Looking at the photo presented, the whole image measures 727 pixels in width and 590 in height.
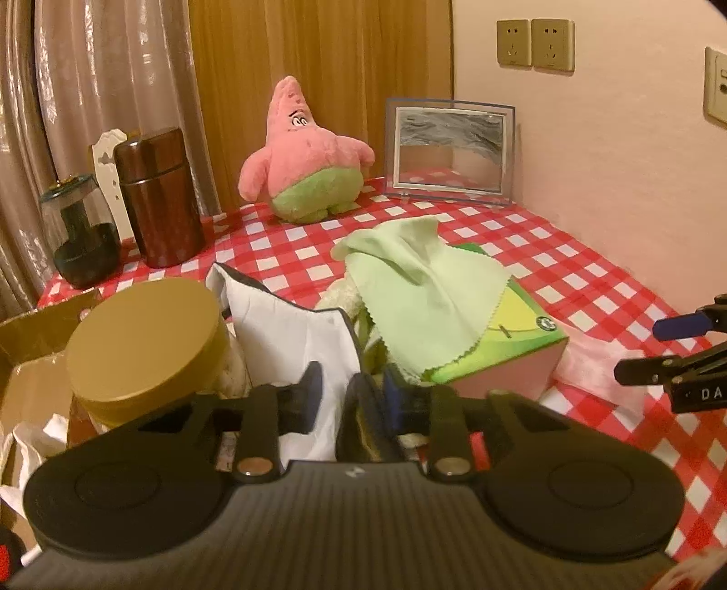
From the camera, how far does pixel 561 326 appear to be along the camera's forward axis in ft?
0.93

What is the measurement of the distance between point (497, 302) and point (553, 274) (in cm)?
21.9

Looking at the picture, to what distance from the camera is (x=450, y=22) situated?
20.08 inches

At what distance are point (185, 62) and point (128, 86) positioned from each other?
0.26 metres

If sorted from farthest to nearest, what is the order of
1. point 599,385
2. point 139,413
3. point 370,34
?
point 370,34 → point 599,385 → point 139,413

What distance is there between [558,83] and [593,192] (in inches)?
6.77

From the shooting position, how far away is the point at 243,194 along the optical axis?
449 millimetres

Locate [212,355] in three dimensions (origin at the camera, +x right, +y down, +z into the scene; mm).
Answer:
(-62, 30, 137)

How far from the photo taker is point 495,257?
0.40 m

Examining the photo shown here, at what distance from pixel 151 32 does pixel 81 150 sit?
56.3 centimetres

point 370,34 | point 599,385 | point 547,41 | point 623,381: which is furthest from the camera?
point 370,34

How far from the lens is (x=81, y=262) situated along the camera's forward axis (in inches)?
14.87

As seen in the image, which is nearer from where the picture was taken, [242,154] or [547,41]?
[547,41]

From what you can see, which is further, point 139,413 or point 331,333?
point 331,333

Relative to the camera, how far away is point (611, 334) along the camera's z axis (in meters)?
0.27

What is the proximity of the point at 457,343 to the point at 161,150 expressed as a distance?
425 millimetres

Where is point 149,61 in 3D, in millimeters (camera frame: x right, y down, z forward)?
(-790, -869, 909)

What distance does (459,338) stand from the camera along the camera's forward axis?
0.588 feet

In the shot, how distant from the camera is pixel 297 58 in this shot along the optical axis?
1.562 ft

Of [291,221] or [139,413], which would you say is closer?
[139,413]

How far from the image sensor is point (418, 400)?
0.326 ft

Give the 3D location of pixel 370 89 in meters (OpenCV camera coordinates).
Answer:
(0.029, -0.365, 0.551)

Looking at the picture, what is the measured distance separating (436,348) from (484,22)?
607 millimetres
